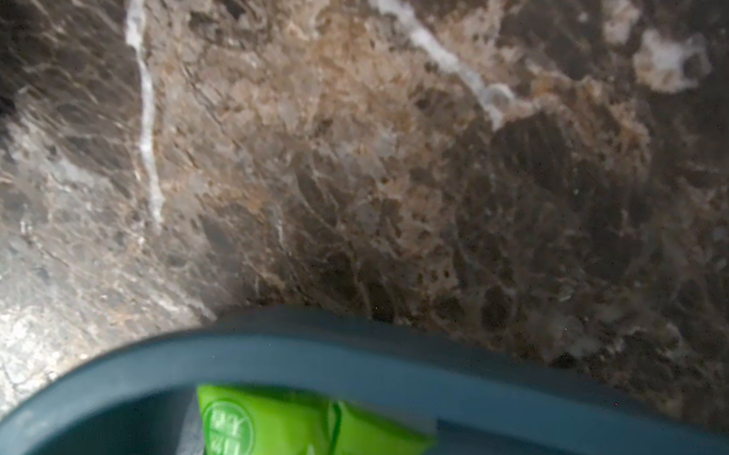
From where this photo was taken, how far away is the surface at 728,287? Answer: I'd say 12.5 cm.
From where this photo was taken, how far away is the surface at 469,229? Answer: I'd say 11.8 cm.
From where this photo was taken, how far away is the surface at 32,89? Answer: I'd say 10.4 cm.
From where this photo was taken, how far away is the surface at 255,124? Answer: I'd say 11.0 cm.
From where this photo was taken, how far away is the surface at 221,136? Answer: I'd say 11.0 cm.
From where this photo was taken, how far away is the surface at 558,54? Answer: I'd say 11.6 cm.
